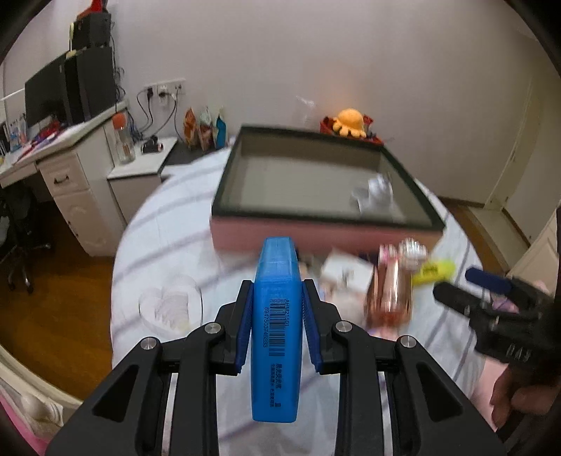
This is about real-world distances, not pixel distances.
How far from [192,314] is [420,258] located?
0.229 metres

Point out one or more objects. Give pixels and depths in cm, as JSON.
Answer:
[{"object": "striped bedsheet", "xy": [158, 252], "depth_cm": 21.6}, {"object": "blue highlighter", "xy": [276, 326], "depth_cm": 9.6}]

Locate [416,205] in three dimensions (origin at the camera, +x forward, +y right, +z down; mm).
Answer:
(278, 215, -39)

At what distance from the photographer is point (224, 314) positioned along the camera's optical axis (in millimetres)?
86

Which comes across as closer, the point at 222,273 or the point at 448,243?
the point at 222,273

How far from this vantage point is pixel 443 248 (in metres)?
0.267

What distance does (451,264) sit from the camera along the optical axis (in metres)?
0.227

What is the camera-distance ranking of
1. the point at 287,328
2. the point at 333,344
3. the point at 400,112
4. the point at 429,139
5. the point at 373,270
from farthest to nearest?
1. the point at 429,139
2. the point at 400,112
3. the point at 373,270
4. the point at 287,328
5. the point at 333,344

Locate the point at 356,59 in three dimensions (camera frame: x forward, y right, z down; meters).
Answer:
(0.865, 0.457, -0.965)

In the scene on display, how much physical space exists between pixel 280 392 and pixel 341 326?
50 millimetres

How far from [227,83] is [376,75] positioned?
0.866 meters

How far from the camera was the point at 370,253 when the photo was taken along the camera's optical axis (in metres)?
0.236

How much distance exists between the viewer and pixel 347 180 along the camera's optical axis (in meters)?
0.358

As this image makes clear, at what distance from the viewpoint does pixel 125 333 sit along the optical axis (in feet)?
0.490

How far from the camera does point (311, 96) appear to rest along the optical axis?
103.2 cm

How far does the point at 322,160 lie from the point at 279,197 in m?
0.156

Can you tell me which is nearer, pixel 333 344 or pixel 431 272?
pixel 333 344

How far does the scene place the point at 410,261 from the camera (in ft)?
0.614
